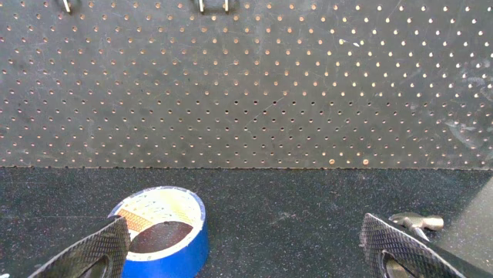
Relative to my gripper, is the pegboard at (317, 83) on the left or the right?
Answer: For alignment with the pegboard at (317, 83), the direction of travel is right.
Relative to my gripper, is the tape roll at (162, 205) on the left or the right?
Answer: For alignment with the tape roll at (162, 205), the direction of travel is left.
How far should I advance the hand so its fingertips are level with the tape roll at (162, 205) in mm?
Answer: In the gripper's forward direction, the gap from the tips to the tape roll at (162, 205) measures 138 millimetres.
